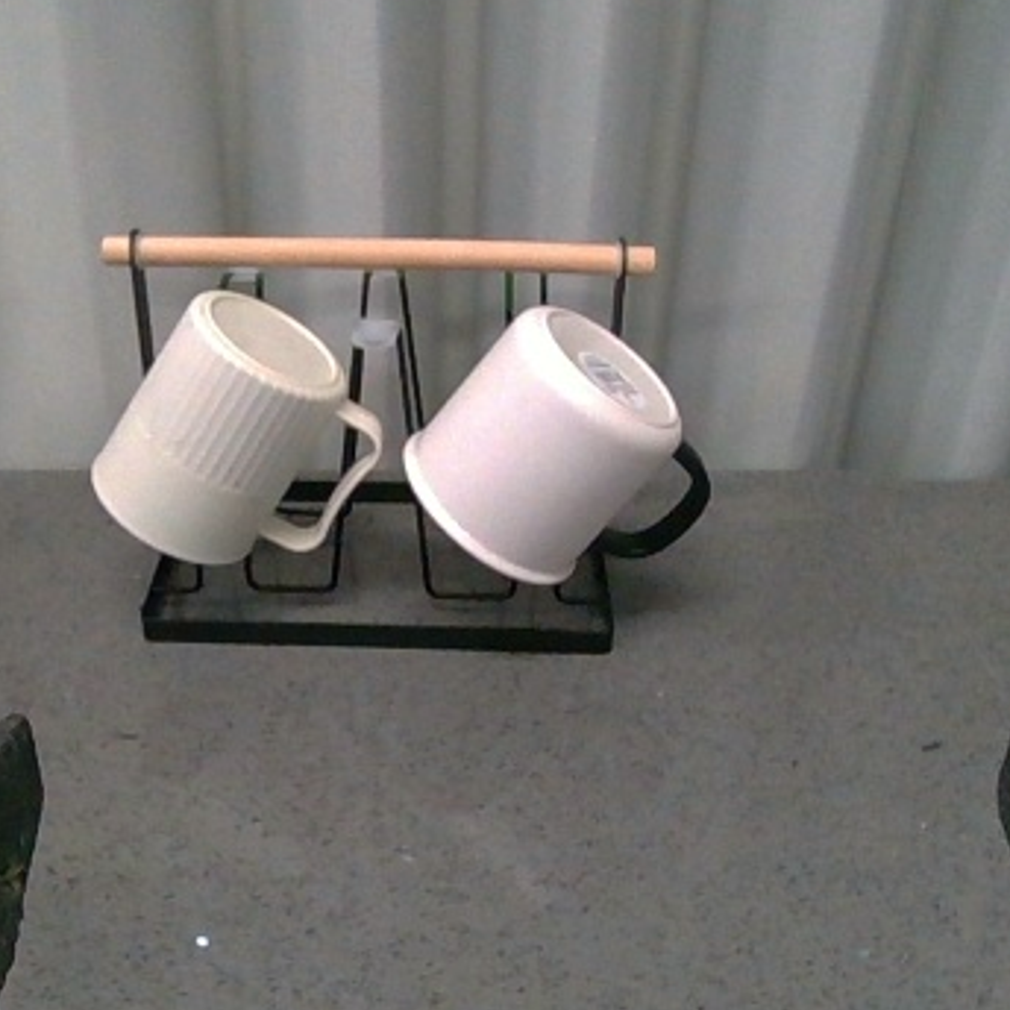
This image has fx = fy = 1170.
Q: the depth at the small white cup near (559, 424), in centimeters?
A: Roughly 46.5 centimeters.
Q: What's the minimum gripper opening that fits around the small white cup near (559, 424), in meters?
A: Looks like 0.111 meters.
